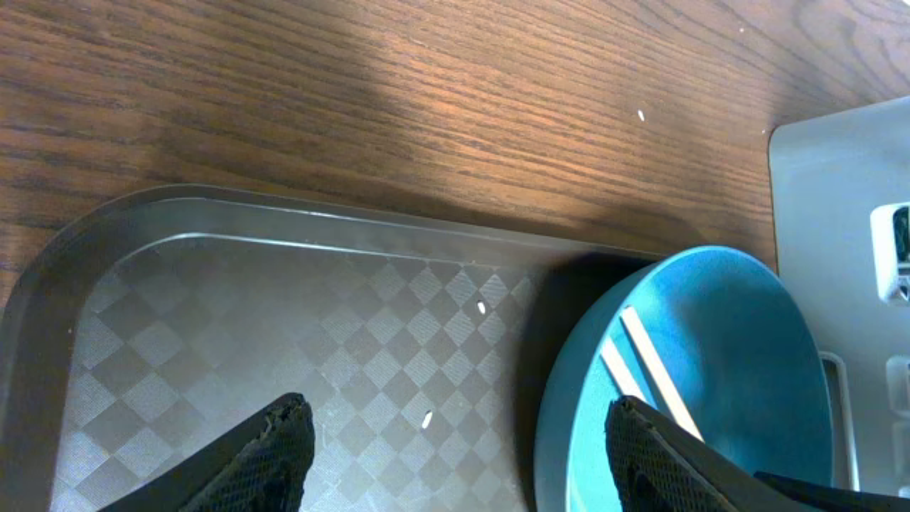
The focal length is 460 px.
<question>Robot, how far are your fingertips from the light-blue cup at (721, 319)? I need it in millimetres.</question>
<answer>238 mm</answer>
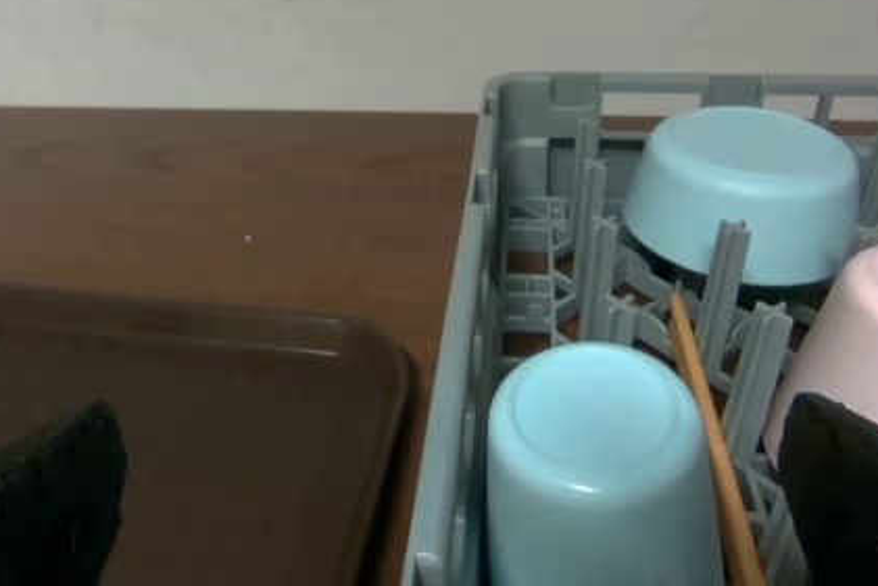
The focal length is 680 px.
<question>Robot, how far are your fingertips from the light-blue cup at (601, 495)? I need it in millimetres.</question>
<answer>81 mm</answer>
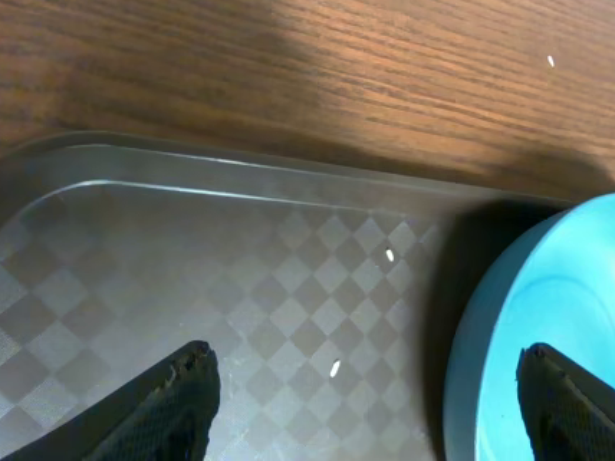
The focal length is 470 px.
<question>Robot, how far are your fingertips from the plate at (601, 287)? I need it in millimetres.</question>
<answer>232 mm</answer>
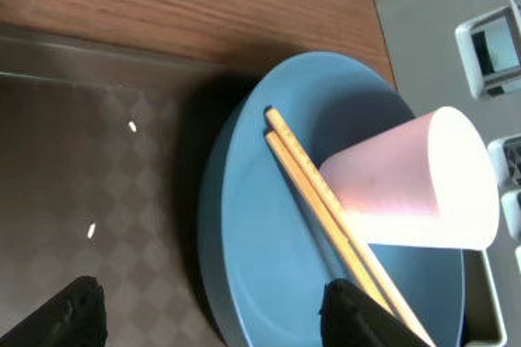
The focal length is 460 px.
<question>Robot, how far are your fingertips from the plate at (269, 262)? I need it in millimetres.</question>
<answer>170 mm</answer>
